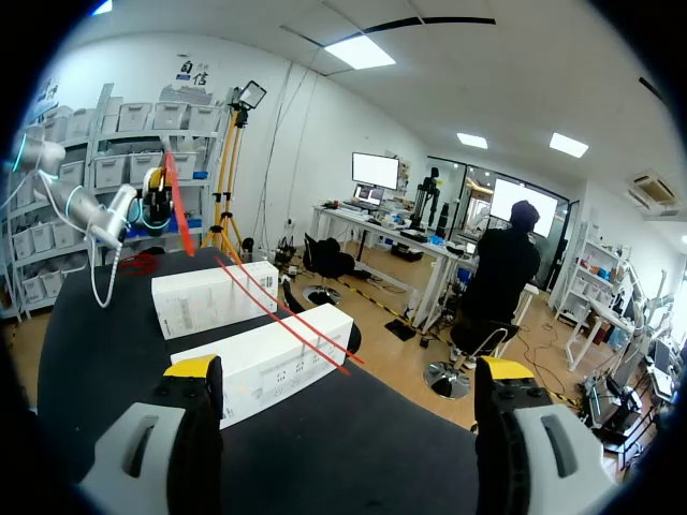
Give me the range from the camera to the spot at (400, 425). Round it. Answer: Approx. 29 cm
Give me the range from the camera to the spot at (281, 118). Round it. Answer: Approx. 230 cm
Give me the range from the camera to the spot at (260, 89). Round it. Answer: Approx. 137 cm
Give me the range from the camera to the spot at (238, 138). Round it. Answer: Approx. 191 cm
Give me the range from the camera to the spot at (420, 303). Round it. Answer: Approx. 200 cm
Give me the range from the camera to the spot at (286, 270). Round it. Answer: Approx. 248 cm
